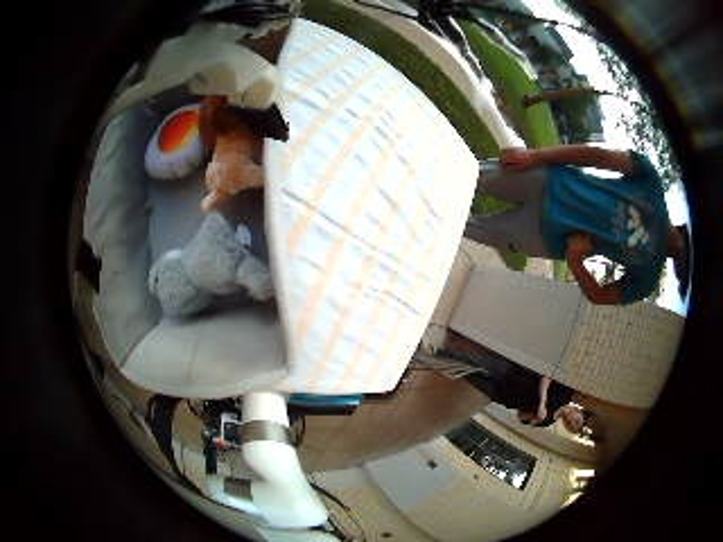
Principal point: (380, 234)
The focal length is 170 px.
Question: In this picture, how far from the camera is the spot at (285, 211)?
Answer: The spot at (285, 211) sits about 22.2 centimeters away.

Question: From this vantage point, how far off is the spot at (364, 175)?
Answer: 27.5 centimeters.

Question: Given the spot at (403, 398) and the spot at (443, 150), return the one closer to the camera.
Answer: The spot at (443, 150) is in front.

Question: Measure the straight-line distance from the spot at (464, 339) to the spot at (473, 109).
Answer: It comes to 279.8 centimeters.

